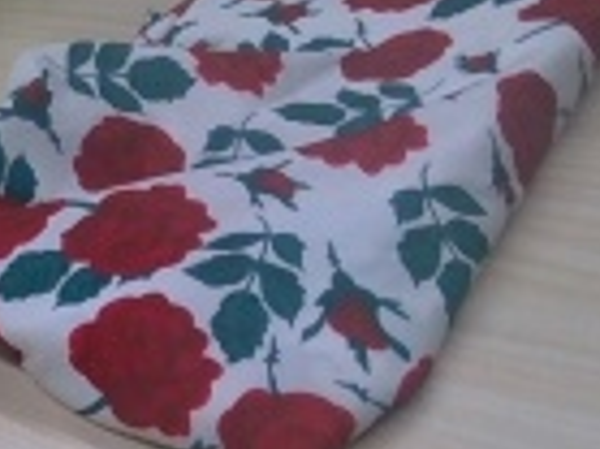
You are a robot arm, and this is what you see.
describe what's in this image A white fabric item printed with red roses and green leaves lies on a pale, wood-grained surface.
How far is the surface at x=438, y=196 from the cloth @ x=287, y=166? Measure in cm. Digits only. 4.1
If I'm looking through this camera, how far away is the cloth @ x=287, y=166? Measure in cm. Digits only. 26.8
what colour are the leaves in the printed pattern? dark green
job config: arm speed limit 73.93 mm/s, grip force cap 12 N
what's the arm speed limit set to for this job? The arm speed limit is 73.93 mm/s.
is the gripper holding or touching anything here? no gripper visible in the photo
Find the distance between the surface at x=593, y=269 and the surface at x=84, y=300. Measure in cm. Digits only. 13.4
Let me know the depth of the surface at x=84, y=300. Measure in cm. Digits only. 23.7
